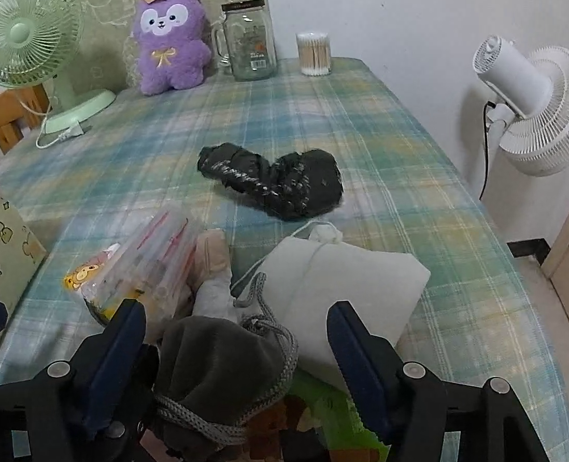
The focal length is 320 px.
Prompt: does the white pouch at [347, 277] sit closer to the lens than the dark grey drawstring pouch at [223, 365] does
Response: no

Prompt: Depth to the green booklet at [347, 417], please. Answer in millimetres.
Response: 108 mm

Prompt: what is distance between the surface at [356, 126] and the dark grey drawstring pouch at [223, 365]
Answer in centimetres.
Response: 31.4 cm

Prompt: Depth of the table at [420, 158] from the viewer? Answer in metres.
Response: 0.281 m

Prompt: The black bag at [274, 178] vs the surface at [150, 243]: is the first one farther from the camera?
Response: yes

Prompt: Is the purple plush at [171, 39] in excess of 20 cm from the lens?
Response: yes

